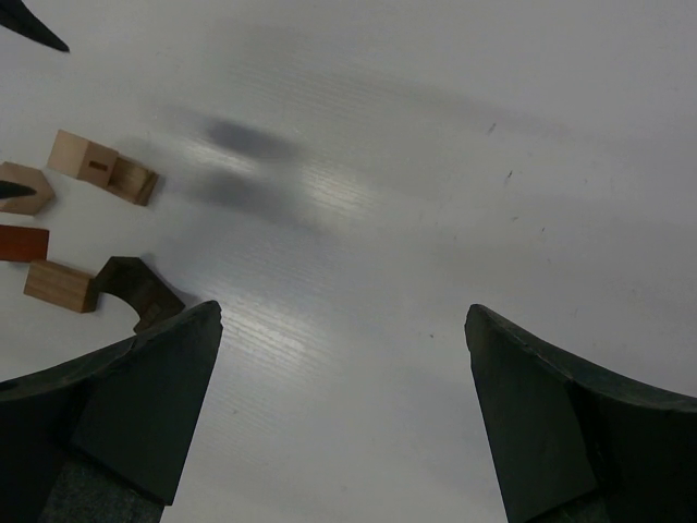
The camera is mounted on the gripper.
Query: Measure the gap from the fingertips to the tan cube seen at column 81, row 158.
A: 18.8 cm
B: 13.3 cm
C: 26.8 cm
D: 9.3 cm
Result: C
